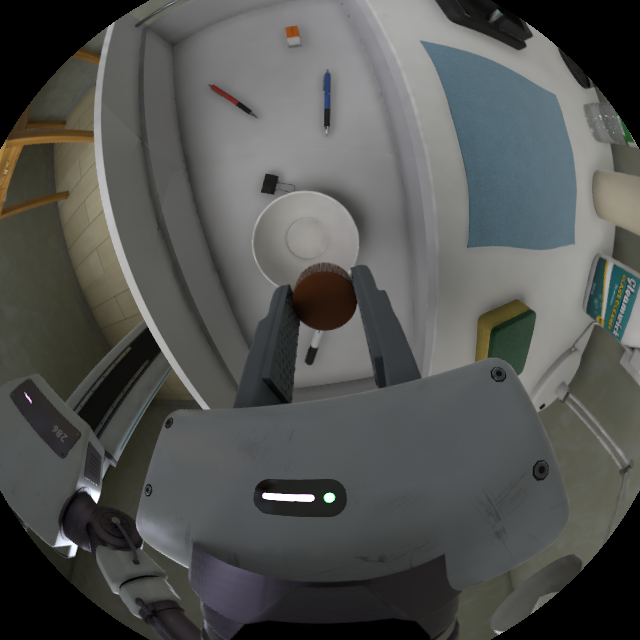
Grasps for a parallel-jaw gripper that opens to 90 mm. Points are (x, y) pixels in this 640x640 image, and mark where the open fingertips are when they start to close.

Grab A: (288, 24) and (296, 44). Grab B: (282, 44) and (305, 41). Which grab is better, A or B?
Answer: B

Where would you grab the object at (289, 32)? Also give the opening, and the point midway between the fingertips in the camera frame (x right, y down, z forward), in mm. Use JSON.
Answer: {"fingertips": [[281, 38], [305, 35]], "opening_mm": 43, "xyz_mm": [-46, -495, 136]}

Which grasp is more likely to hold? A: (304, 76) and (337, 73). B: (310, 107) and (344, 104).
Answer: B

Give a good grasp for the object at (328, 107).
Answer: [[317, 100], [338, 101]]

